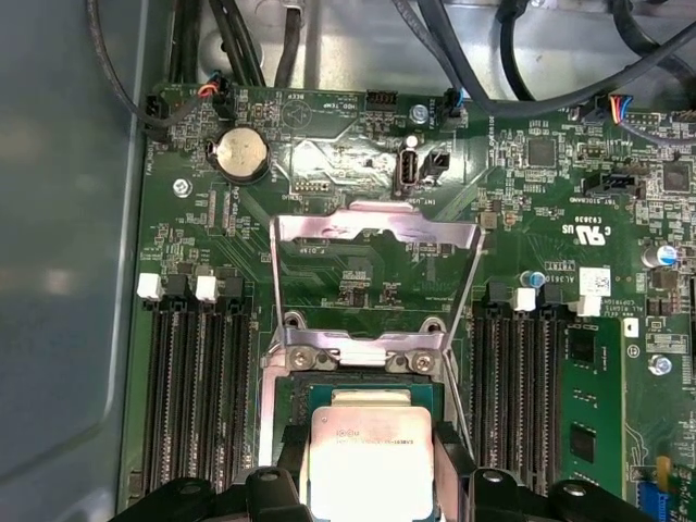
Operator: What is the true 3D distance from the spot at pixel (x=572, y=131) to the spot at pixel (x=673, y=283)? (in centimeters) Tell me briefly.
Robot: approx 7.4 centimetres
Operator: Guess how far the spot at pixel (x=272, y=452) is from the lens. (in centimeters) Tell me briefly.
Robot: Depth: 16.3 centimetres.
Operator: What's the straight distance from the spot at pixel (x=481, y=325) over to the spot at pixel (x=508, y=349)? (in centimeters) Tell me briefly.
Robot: roughly 1.4 centimetres
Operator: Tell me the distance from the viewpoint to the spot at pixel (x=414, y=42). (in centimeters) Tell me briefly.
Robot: It's 19.6 centimetres away.
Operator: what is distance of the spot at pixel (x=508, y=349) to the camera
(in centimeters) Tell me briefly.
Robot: About 16.7 centimetres from the camera.
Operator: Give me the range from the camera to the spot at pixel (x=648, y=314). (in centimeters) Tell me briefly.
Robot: Depth: 17.3 centimetres.
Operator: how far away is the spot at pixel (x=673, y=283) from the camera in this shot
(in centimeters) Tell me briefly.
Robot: Around 17.2 centimetres.
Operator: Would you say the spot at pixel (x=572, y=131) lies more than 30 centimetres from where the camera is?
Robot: No
